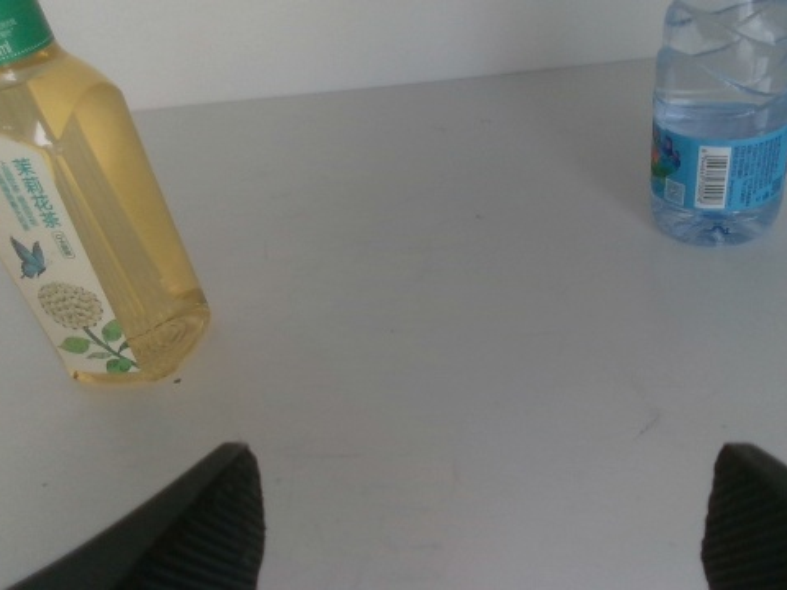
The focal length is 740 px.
In order to align with the bottle seen at column 38, row 145, should the arm translate left or right? Format: JSON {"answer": "left"}
Is the bottle seen at column 38, row 145 higher or lower than the gripper's aim point in the wrist camera, and by what distance (cm)? Format: JSON Count down as positive. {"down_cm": -2.8}
Advance the TCP 10 cm along its approach direction: would it remain short of the bottle seen at column 38, row 145? Format: JSON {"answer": true}
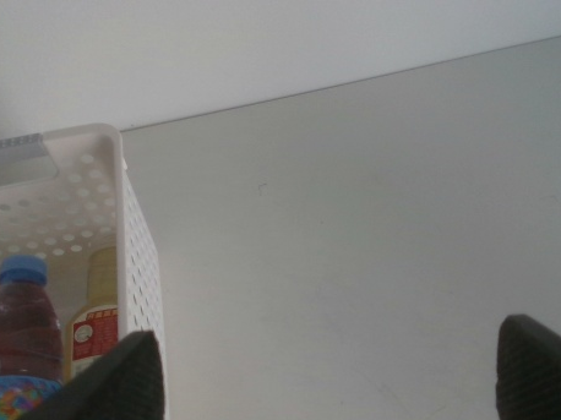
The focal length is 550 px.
In order to align with the bottle seen at column 5, row 378, should the arm translate left or right? Format: JSON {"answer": "left"}
Is the bottle seen at column 5, row 378 higher or lower than the gripper's aim point in the wrist camera, and by what distance (cm)? Format: JSON Count down as positive. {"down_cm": 12.5}
Advance the TCP 7 cm along its approach direction: would it remain short of the bottle seen at column 5, row 378? Format: JSON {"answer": true}
